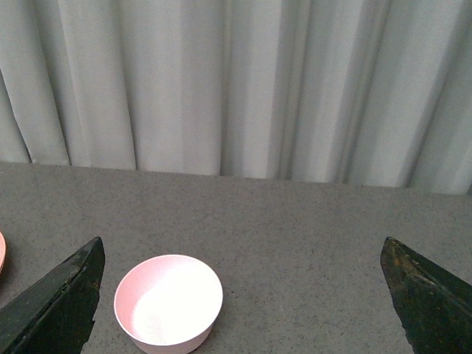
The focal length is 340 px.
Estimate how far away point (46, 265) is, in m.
0.482
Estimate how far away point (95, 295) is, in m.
0.093
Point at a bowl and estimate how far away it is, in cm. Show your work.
Location: (169, 299)
Edge pixels: (143, 350), (189, 256)
Size in pixels = sqrt((189 - 143)^2 + (350 - 256)^2) = 105 px
True size: about 12.3 cm
Distance from the camera = focal length * true size / size in pixels = 340 * 12.3 / 105 = 39.8 cm
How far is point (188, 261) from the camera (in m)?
0.439
